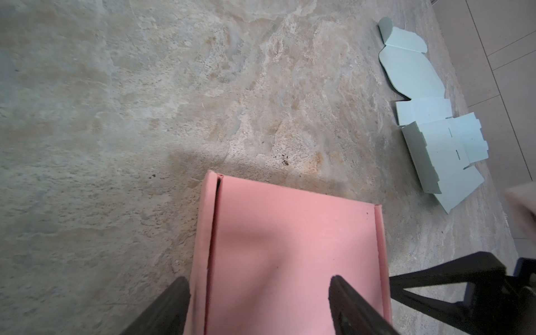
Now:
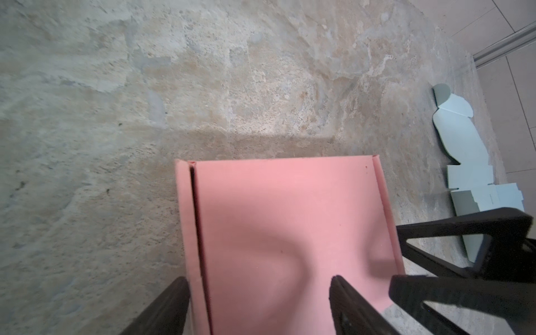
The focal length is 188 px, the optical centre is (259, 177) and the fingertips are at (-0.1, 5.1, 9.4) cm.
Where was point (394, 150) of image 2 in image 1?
[332, 92]
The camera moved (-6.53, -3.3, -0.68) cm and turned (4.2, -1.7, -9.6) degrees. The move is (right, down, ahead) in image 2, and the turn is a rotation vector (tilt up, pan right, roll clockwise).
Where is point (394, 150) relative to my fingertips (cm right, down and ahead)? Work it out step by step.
In image 1: (332, 92)
Lens distortion: small
Without the rotation = (332, 92) rotated by (-4.2, 1.7, 9.6) degrees = (348, 121)
Disparity in x = 348 − 394 = -46 px
Pixels from centre = 348 − 259 = 89 px
Depth = (focal length × move right − pixels from centre × move ahead) / disparity = (188 × (-6.53) − 89 × (-0.68)) / (-46) = (-1227.64 − (-60.52)) / (-46) = -1167.12 / (-46) = 25.4 cm
Right of the camera ≈ 18.4 cm
Down from the camera ≈ -3.4 cm
Offset = (right, down, depth) − fingertips = (18.4, -3.4, 25.4) − (-0.1, 5.1, 9.4) = (18.5, -8.5, 16.0) cm
If I closed now, would that point be between the fingertips? no
